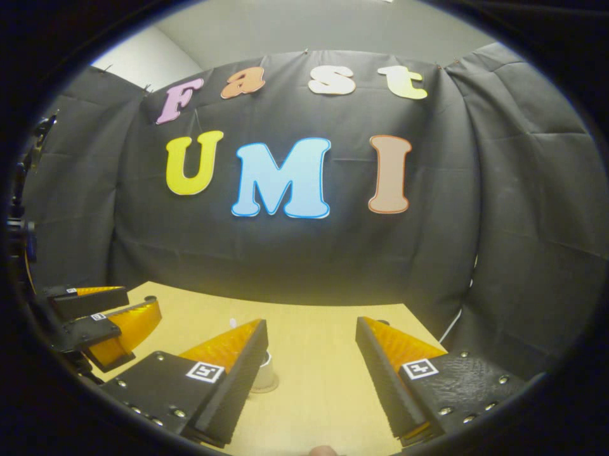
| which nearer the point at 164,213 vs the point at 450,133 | the point at 450,133 |
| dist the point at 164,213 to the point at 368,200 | 85cm |
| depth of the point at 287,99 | 67cm |
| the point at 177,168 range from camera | 75cm |
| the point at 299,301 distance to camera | 73cm |
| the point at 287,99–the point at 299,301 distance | 93cm |
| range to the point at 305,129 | 67cm |
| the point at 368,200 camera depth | 65cm |
